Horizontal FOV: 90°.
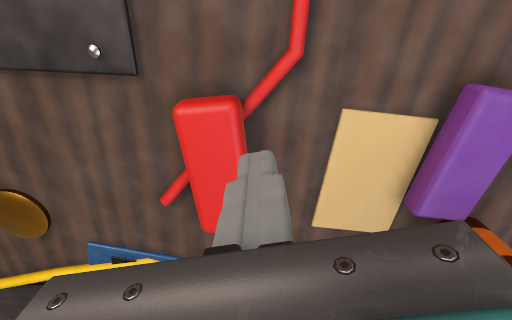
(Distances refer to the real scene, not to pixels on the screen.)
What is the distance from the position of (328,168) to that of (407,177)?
0.128 meters

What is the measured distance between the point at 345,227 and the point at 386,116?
0.686ft

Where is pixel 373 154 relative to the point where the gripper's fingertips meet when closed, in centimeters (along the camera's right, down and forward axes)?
(17.8, -1.2, 23.6)

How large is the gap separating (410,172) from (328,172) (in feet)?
0.421

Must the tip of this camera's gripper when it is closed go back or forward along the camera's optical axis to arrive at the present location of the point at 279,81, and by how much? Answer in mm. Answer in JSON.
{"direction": "forward", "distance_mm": 189}

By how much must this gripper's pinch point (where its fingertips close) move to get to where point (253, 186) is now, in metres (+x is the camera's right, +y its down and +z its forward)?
(-0.003, 0.008, -0.037)

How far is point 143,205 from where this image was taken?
456mm

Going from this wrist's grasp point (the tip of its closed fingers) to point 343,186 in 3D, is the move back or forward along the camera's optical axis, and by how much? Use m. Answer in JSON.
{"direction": "forward", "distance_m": 0.264}

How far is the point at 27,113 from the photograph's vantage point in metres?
0.382

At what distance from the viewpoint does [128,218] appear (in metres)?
0.472

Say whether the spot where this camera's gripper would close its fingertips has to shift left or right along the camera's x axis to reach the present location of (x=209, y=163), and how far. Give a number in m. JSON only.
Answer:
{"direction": "left", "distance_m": 0.067}

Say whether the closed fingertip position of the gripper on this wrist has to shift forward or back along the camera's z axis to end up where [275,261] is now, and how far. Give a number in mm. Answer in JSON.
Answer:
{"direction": "back", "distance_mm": 92}

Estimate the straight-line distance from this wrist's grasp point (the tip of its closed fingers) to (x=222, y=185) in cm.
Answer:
22.7

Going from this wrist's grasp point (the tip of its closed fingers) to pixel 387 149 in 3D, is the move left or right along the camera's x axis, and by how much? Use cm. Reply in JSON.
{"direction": "right", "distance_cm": 19.7}

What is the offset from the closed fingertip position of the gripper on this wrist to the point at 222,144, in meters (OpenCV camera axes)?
(-0.047, -0.025, 0.188)

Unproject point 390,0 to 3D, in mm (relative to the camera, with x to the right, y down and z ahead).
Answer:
(160, -189, 301)

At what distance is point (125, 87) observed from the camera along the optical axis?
0.359m

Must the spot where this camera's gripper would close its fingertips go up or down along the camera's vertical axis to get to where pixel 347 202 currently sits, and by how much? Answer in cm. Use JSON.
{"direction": "down", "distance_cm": 6.9}

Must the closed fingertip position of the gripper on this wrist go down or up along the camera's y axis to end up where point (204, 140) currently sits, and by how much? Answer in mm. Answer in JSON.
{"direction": "up", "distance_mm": 30}

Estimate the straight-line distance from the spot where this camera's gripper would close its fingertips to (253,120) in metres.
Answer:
0.231
